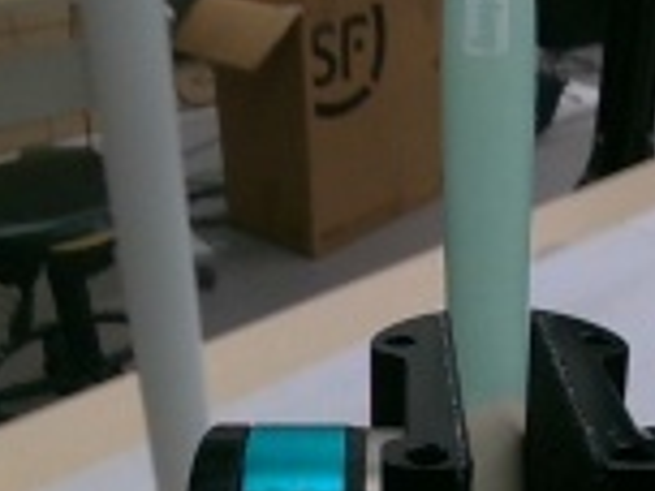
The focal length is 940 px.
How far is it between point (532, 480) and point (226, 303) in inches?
72.64

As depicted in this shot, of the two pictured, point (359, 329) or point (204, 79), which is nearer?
point (359, 329)

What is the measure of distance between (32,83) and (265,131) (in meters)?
0.488

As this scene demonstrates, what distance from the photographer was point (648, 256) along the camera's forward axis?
2.178ft

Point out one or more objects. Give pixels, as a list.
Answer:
- utensil (484,109)
- tall pole (135,157)

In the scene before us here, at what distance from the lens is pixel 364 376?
54.0cm

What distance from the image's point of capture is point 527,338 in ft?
0.329

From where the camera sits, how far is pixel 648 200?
788 mm

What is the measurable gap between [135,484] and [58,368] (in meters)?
0.977

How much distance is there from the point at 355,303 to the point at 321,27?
52.39 inches

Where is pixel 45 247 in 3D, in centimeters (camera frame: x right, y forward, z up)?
(-35.2, 121.3, -0.6)

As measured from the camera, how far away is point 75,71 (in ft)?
6.797

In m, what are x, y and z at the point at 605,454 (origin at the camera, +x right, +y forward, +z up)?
(0.023, 0.073, -0.017)

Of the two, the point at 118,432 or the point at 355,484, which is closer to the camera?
the point at 355,484

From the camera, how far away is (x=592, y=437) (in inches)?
3.02

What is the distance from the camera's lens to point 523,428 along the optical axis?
9.5 cm

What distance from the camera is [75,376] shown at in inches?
54.11

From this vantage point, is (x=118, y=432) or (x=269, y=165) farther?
(x=269, y=165)
